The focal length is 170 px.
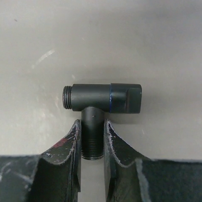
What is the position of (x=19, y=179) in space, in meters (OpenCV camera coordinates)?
(-0.015, 0.015, 0.031)

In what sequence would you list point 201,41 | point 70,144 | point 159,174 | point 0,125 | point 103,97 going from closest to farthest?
point 159,174, point 70,144, point 103,97, point 0,125, point 201,41

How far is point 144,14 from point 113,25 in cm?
3.5

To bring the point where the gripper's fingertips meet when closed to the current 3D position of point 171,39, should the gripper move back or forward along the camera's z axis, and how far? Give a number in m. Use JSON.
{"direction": "forward", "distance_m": 0.020}

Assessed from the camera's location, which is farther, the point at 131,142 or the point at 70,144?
the point at 131,142

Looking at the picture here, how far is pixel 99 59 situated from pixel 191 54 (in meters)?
0.095

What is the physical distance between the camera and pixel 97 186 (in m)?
0.155

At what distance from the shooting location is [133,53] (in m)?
0.165

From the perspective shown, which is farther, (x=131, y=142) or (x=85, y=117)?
(x=131, y=142)

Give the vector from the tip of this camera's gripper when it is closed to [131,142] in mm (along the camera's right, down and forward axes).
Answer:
(35, 18, 11)

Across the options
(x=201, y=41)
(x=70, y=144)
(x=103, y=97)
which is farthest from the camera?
(x=201, y=41)

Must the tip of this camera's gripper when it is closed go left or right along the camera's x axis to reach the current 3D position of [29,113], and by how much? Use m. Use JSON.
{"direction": "left", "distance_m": 0.061}

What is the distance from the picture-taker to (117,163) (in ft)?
0.207

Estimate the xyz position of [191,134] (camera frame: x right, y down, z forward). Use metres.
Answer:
(0.091, 0.034, 0.165)

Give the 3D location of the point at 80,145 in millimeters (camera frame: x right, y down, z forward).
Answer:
(-11, 25, 91)

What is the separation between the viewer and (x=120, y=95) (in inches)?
5.15

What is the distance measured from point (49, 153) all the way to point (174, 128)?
12.9cm

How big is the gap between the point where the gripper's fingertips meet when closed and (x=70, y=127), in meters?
0.025

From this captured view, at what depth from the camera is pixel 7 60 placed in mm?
155

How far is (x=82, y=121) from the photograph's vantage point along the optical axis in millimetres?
136

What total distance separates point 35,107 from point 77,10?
10.4 cm

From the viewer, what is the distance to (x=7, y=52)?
6.10 inches

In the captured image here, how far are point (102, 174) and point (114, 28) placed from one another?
0.471ft

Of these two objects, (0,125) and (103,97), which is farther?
(0,125)

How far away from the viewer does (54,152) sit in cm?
8.1

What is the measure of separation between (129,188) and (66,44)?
5.74 inches

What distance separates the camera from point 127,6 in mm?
167
